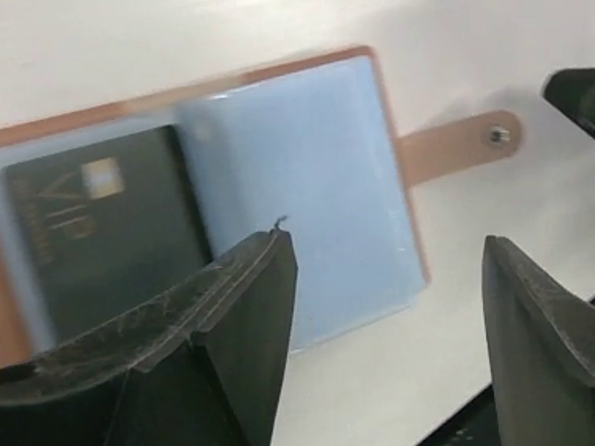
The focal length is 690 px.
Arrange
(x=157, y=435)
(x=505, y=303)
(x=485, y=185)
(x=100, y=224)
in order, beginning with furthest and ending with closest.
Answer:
(x=485, y=185), (x=100, y=224), (x=505, y=303), (x=157, y=435)

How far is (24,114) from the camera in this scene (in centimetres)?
21.1

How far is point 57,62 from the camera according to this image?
0.214 m

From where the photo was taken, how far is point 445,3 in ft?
0.954

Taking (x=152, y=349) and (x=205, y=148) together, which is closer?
(x=152, y=349)

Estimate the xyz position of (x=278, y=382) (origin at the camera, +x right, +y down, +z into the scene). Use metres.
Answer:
(-0.003, 0.031, 0.139)

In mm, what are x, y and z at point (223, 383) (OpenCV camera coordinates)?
(-10, 22, 100)

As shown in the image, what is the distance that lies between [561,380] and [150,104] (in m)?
0.185

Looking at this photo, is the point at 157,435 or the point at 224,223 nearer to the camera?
the point at 157,435

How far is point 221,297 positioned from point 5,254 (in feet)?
0.407

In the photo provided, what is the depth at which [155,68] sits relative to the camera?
22.9cm

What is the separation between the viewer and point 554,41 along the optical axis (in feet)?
1.081

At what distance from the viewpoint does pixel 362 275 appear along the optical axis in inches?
10.48

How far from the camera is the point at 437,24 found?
289 millimetres

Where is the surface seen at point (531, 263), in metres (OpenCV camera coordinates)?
(0.041, 0.007, 0.116)

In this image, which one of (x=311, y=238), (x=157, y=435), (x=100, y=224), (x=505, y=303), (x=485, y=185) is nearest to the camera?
(x=157, y=435)

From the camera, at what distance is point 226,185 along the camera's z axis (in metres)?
0.238

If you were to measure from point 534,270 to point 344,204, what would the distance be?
0.496 feet

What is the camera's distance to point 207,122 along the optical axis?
0.769 ft

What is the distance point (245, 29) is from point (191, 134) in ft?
0.144

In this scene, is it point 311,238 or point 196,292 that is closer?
point 196,292

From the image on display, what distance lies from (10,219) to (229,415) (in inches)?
5.06
